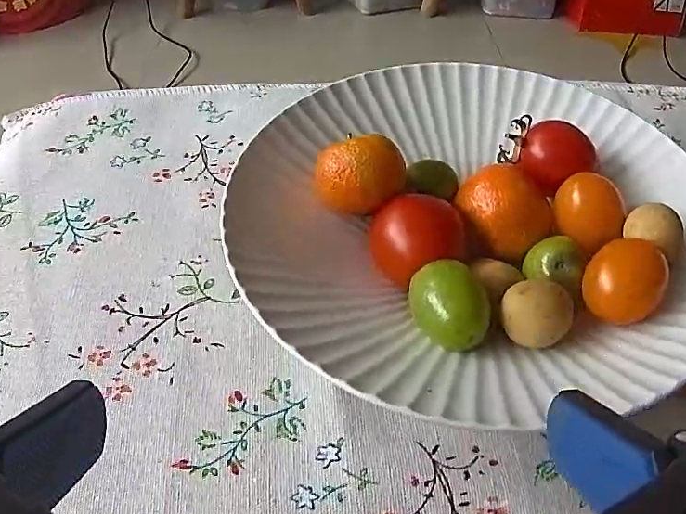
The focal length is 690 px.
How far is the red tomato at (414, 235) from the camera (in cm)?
26.1
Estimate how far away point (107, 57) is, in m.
1.100
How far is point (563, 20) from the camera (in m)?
1.209
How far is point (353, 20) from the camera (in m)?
1.192
